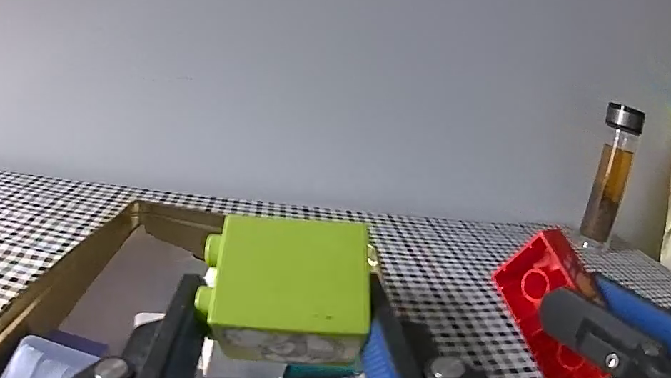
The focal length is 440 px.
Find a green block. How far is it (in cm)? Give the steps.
Pixel: (289, 294)
Edges: (214, 285), (369, 295)
Apparent size = sqrt((369 - 214)^2 + (295 - 285)^2) = 155 px
Actual size ≈ 3.8 cm
Distance from the camera = focal length * actual size / apparent size = 440 * 3.8 / 155 = 10.8 cm
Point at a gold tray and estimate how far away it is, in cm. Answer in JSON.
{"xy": [51, 298], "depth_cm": 22.3}
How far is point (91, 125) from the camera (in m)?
0.512
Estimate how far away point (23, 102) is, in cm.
49.4
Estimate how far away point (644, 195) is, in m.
0.609
